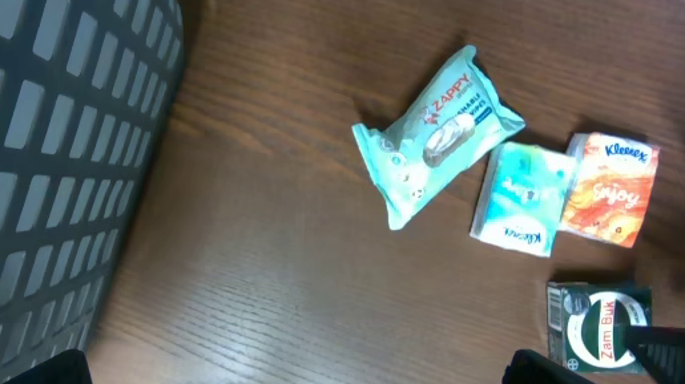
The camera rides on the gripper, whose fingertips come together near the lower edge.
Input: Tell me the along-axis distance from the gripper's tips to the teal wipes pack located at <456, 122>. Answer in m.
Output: about 0.23 m
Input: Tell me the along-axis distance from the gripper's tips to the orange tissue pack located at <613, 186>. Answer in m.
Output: about 0.21 m
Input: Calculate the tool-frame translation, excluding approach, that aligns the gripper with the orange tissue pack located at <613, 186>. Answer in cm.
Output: right 22 cm, then down 4 cm
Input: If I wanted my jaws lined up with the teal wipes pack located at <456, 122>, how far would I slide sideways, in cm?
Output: right 11 cm
